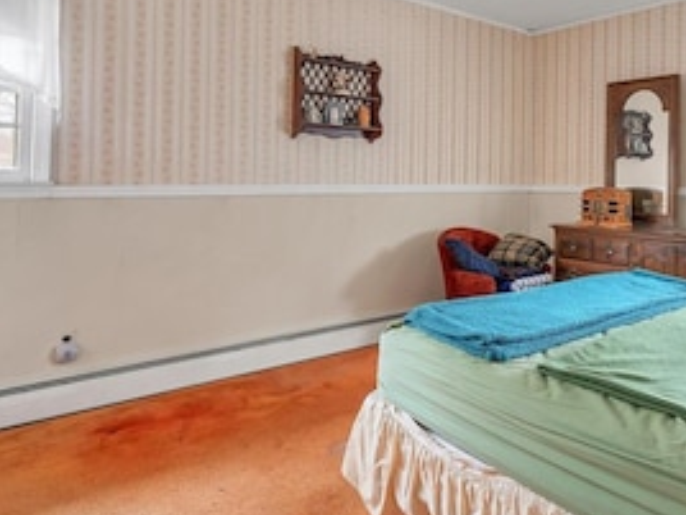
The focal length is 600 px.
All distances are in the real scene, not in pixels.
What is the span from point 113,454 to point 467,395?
1.80 meters

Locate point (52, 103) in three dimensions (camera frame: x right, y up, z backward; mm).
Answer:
(-1298, 774, -3372)

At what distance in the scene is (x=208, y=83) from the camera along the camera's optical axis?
3732mm

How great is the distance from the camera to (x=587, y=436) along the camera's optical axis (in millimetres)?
1399

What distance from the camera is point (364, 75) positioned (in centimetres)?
411

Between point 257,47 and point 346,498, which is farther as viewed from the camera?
point 257,47

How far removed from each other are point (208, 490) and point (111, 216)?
5.31ft

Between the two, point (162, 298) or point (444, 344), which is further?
point (162, 298)

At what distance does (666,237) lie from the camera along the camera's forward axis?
3392 millimetres

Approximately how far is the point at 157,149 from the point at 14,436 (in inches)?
57.5

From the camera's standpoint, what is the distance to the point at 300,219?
410cm

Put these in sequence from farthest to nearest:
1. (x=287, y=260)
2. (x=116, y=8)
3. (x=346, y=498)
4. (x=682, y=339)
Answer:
(x=287, y=260) > (x=116, y=8) > (x=346, y=498) > (x=682, y=339)

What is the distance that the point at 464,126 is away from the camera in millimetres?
4626

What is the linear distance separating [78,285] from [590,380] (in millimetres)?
2788

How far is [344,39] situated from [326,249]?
4.60 feet

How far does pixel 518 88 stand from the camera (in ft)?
15.8

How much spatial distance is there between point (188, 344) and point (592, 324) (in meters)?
2.48

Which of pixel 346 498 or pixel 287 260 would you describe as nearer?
pixel 346 498

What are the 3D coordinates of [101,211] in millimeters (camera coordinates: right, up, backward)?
(-1140, 276, -3602)

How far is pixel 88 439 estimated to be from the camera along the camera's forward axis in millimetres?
3256

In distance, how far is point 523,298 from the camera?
2.43 metres

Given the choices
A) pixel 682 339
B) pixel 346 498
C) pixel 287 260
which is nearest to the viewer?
pixel 682 339

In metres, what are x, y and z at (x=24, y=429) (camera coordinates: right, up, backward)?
(-1.34, -0.74, -3.47)
